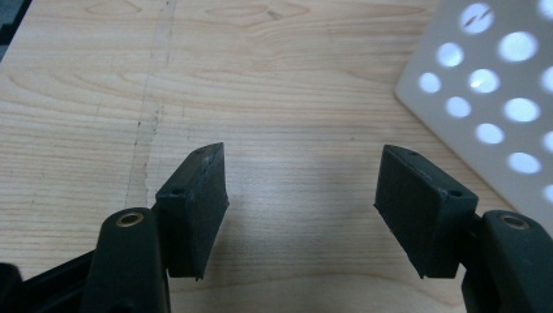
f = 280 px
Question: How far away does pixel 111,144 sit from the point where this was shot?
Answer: 12.8 centimetres

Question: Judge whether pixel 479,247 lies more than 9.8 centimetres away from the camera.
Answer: no

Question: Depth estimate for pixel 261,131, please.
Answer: 13.2 centimetres

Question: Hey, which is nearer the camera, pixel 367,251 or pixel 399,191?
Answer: pixel 399,191

